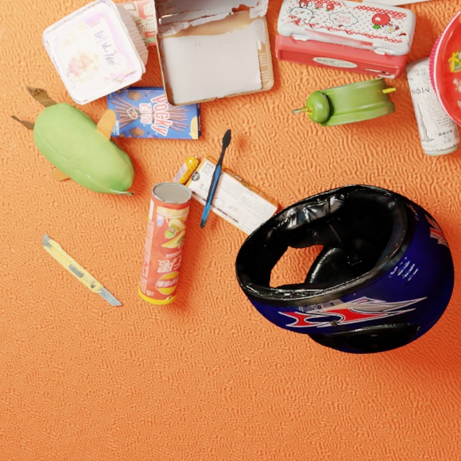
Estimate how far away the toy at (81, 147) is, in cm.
124.1
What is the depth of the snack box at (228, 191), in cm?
125.9
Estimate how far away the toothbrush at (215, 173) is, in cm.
123.3
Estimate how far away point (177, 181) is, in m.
1.266
